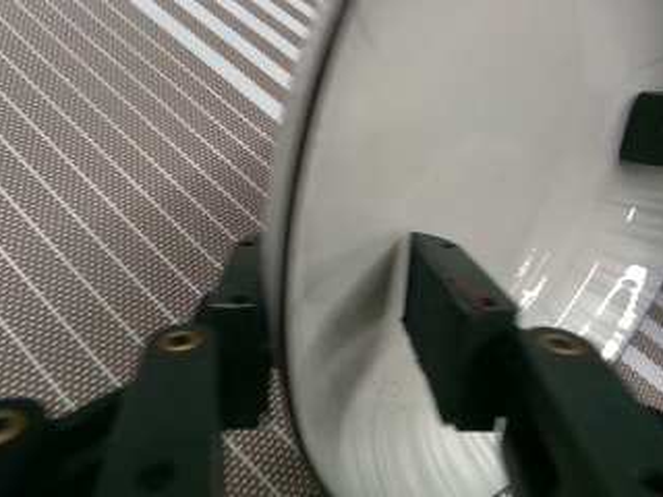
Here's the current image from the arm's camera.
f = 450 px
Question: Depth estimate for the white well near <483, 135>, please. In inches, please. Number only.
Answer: 5

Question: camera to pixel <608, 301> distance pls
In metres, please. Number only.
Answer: 0.17

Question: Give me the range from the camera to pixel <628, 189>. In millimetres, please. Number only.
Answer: 166

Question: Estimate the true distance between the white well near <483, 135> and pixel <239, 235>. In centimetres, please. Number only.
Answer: 9

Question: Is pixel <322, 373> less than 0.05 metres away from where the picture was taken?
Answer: no

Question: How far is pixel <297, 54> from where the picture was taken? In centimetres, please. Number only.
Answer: 25

